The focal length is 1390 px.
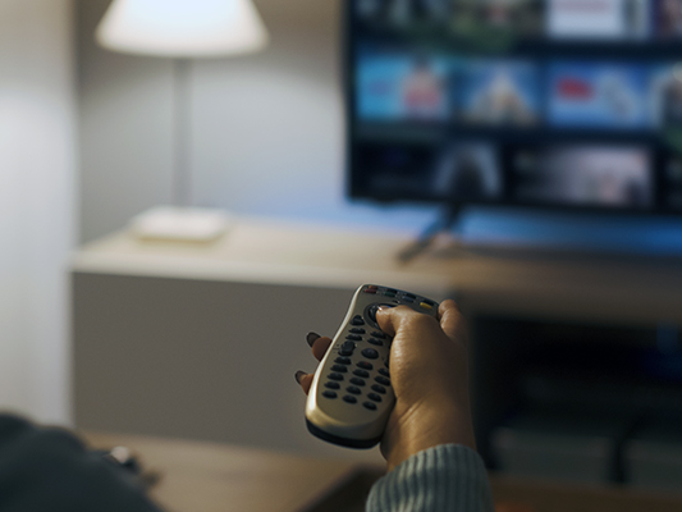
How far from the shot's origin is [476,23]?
2454 millimetres

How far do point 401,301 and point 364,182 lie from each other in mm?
1862

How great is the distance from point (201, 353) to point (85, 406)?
0.27 meters

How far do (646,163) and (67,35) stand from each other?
1.24 m

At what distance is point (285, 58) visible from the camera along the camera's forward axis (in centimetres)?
283

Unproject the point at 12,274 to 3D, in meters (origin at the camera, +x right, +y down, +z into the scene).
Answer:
(-0.67, 0.04, 2.81)

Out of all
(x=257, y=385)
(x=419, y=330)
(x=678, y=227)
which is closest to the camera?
(x=419, y=330)

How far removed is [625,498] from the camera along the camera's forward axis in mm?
1396

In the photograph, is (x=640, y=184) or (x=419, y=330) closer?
(x=419, y=330)

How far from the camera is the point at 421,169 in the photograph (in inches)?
101

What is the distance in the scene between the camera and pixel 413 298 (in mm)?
757

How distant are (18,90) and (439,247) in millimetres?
887

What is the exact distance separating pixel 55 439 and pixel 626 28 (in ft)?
6.76

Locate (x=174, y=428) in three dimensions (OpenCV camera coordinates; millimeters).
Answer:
(-296, 307, 2470)

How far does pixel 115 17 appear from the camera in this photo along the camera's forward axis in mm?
2508

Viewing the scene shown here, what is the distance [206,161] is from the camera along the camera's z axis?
2.93 m

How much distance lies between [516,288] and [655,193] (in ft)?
1.14

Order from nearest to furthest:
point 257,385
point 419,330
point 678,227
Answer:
point 419,330, point 257,385, point 678,227

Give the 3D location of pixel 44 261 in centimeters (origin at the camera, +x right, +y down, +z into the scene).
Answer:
(-64, 1, 295)

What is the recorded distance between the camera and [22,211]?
9.24 feet

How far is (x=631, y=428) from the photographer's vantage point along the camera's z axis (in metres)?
2.47

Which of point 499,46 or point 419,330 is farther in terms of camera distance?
point 499,46
